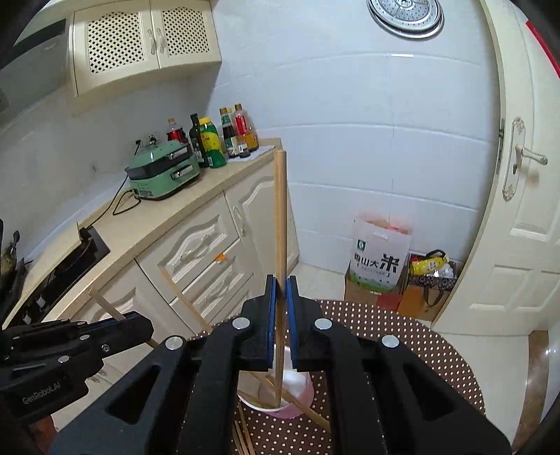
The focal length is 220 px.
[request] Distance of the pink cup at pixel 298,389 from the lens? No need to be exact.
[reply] 17 centimeters
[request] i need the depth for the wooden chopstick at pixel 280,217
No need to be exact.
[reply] 11 centimeters
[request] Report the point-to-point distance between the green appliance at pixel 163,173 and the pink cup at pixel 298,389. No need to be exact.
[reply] 75 centimeters
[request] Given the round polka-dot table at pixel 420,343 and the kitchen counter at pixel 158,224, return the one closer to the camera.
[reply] the round polka-dot table
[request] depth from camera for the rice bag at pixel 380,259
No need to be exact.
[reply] 84 centimeters
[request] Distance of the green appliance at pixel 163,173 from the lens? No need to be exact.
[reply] 67 centimeters
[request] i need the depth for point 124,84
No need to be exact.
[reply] 57 centimeters
